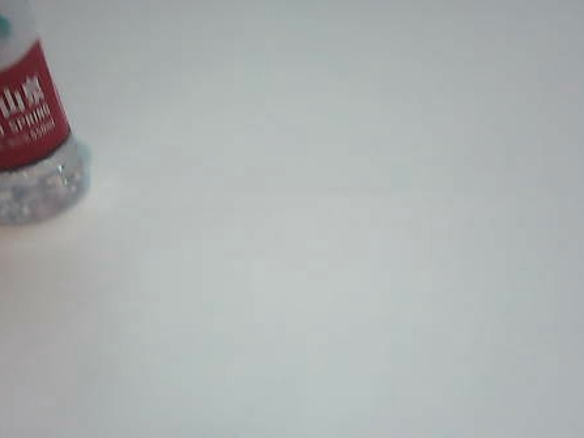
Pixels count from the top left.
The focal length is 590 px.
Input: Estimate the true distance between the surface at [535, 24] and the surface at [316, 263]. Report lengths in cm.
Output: Around 31.9 centimeters.
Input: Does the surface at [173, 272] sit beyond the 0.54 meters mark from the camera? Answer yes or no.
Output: No.
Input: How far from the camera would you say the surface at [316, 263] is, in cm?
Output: Around 28.9 centimeters.
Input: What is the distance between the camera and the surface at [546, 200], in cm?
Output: Around 31.5 centimeters.
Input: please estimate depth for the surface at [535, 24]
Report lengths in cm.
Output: Around 48.5 centimeters.
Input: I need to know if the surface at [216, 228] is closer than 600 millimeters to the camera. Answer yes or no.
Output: Yes.
